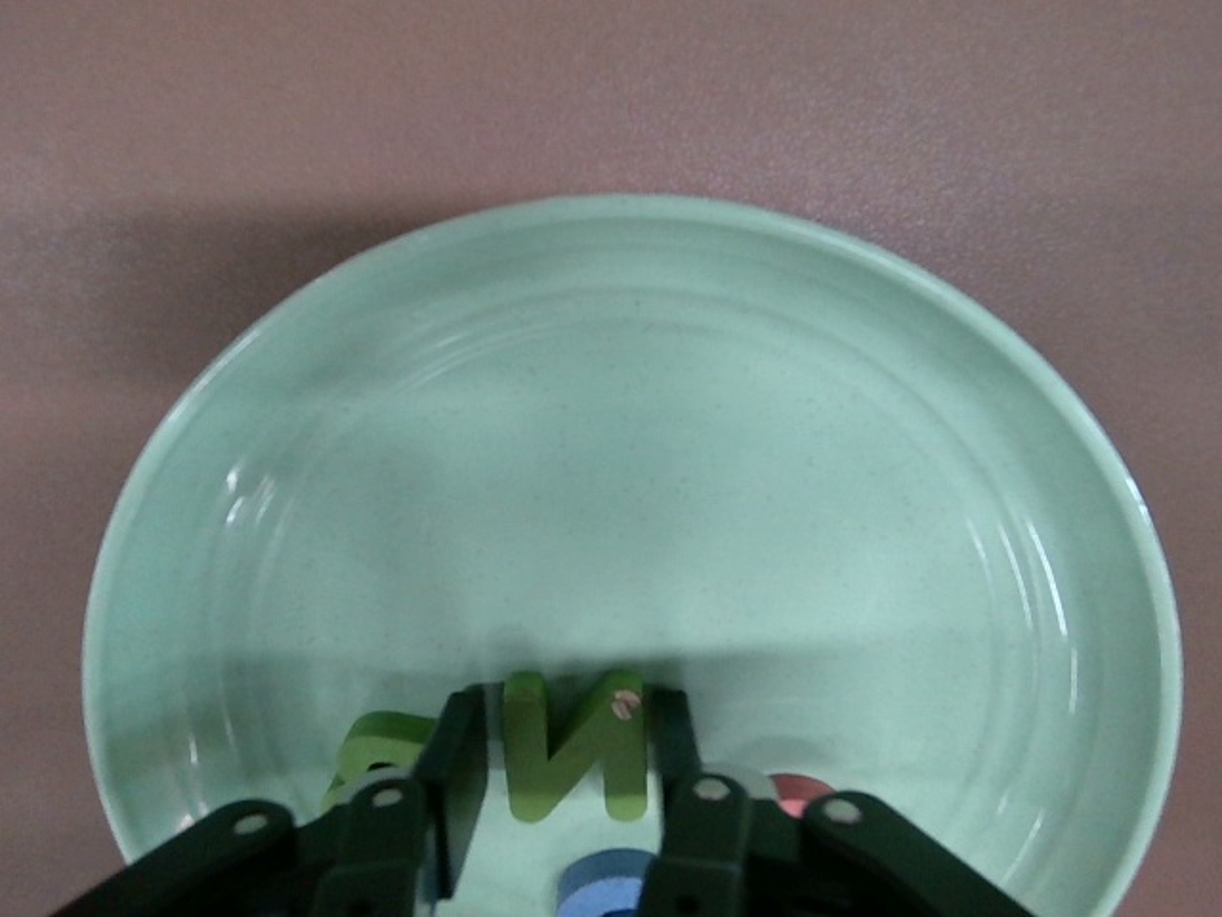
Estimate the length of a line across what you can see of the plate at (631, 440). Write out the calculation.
Actual size ≈ 17.6 cm
Edges: (115, 512), (1167, 576)
Size in the image = √((1167 - 115)² + (576 - 512)²) = 1054 px
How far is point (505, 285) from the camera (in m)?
0.128
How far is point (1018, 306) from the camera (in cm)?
13.8
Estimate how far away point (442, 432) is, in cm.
14.2
